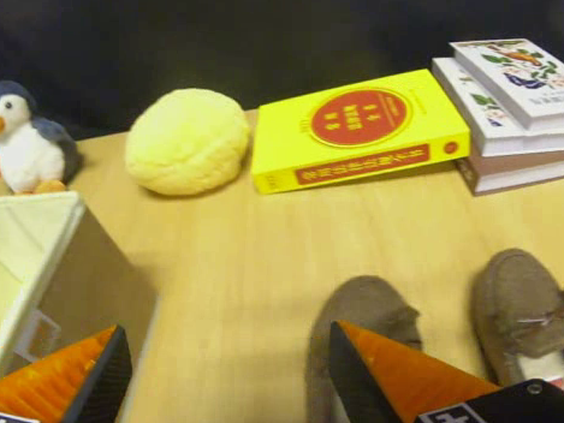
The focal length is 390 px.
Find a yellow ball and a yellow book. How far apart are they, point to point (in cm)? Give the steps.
Yellow ball: at (186, 141), depth ≈ 46.3 cm
Yellow book: at (357, 130), depth ≈ 46.6 cm
Difference in the image plane ≈ 20.9 cm
Depth difference = 46.6 - 46.3 = 0.3 cm
Total distance = √(difference in the image plane² + depth difference²) = √(20.9² + 0.3²) = 20.9 cm
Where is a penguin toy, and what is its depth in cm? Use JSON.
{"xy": [23, 138], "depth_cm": 54.5}
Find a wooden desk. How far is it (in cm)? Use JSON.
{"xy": [227, 264], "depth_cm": 41.3}
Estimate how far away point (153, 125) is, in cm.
47.3
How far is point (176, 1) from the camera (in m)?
0.617
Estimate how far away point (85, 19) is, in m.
0.659
